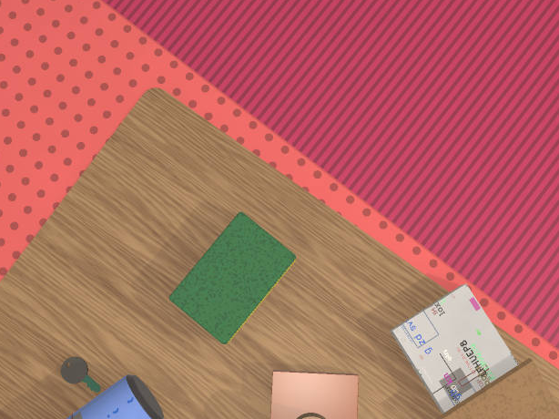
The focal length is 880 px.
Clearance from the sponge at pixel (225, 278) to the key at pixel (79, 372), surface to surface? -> 0.096 meters
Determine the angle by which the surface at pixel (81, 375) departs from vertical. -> 87 deg
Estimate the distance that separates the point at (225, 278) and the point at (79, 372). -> 0.158 meters
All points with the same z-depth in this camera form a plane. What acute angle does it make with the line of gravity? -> 82 deg
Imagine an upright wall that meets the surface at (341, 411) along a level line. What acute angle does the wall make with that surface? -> 90 deg
